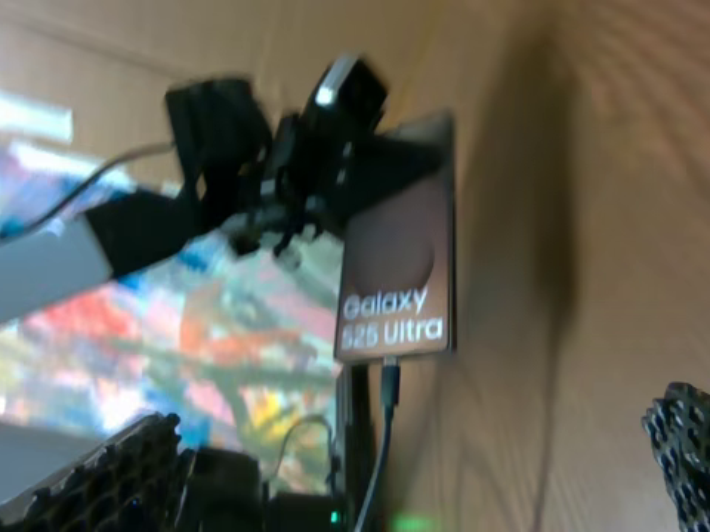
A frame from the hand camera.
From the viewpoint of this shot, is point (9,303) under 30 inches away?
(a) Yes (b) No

a

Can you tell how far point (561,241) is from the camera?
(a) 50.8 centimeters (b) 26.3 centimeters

b

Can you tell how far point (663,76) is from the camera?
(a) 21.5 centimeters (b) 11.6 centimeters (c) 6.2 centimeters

a

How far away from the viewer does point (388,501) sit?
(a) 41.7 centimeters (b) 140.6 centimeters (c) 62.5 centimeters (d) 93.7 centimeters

a

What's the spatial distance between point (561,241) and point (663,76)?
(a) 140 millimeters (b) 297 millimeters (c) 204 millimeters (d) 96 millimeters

d

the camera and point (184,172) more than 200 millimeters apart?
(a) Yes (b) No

a

